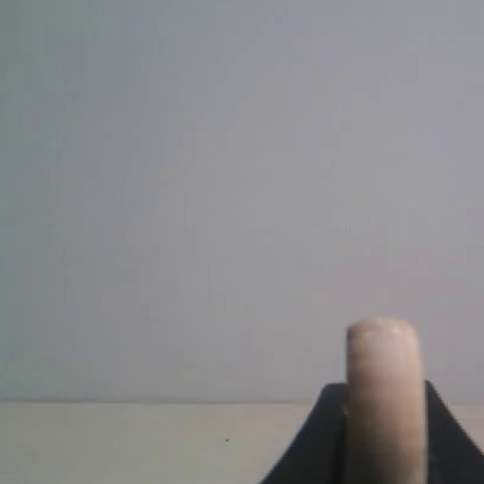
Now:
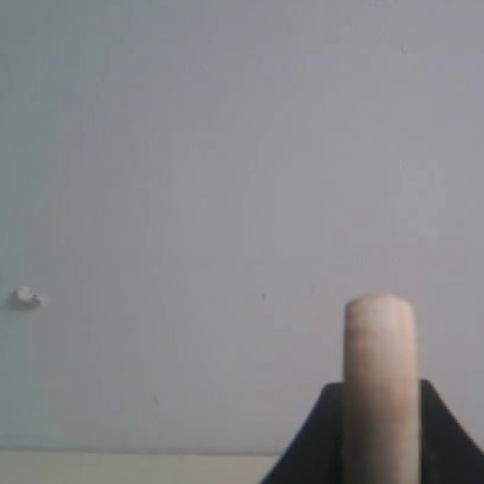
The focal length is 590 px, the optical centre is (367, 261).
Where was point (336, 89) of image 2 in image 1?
[176, 130]
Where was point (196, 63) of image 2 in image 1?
[71, 107]
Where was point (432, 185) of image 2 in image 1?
[251, 201]
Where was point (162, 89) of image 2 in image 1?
[46, 126]
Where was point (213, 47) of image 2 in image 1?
[83, 96]
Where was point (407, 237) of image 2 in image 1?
[235, 239]
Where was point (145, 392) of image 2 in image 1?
[41, 357]
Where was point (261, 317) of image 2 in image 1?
[128, 299]
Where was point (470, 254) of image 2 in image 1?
[281, 252]
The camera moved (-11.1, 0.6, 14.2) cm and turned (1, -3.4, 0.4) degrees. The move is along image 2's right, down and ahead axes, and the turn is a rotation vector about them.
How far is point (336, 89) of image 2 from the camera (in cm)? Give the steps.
Same point in image 1: (176, 130)
Lens distortion: small
With the camera's turn undone = (176, 130) rotated by (-1, 3.4, -0.4) degrees = (214, 144)
Parallax in x = 214 - 336 = -122 px
Pixels from centre = 214 - 367 = -153 px
Depth = (focal length · move right - pixels from centre · move ahead) / parallax = (590 · (-11.1) - (-153) · 14.2) / (-122) = (-6549 - (-2172.6)) / (-122) = -4376.4 / (-122) = 35.9 cm
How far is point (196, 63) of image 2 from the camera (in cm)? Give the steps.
Same point in image 1: (71, 107)
Lens distortion: small
With the camera's turn undone = (71, 107) rotated by (-1, 3.4, -0.4) degrees = (114, 124)
Parallax in x = 114 - 196 = -82 px
Pixels from centre = 114 - 367 = -253 px
Depth = (focal length · move right - pixels from centre · move ahead) / parallax = (590 · (-11.1) - (-253) · 14.2) / (-82) = (-6549 - (-3592.6)) / (-82) = -2956.4 / (-82) = 36.1 cm
